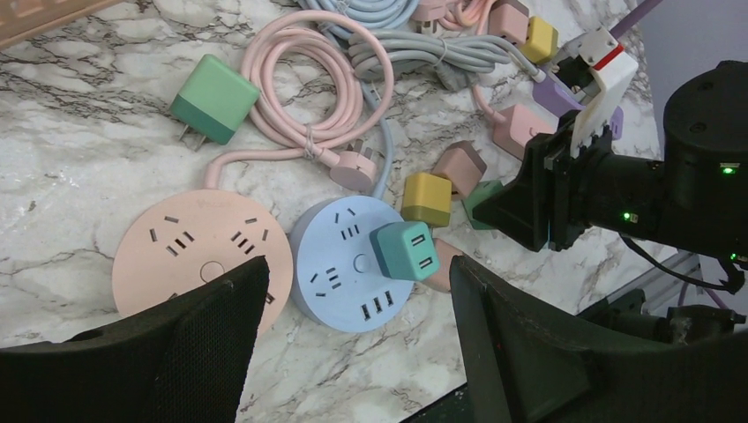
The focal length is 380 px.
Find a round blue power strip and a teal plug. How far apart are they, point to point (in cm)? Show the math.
Round blue power strip: at (349, 299), depth: about 29.4 cm
Teal plug: at (216, 97), depth: about 24.4 cm
Offset in the image plane: about 16.3 cm
Depth offset = 29.4 - 24.4 = 5.0 cm
Total distance = sqrt(offset in the image plane^2 + depth offset^2) = sqrt(16.3^2 + 5.0^2) = 17.0 cm
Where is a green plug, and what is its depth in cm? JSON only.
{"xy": [489, 187], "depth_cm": 37.8}
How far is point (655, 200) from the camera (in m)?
0.25
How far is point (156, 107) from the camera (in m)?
0.26
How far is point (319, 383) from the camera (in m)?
0.31
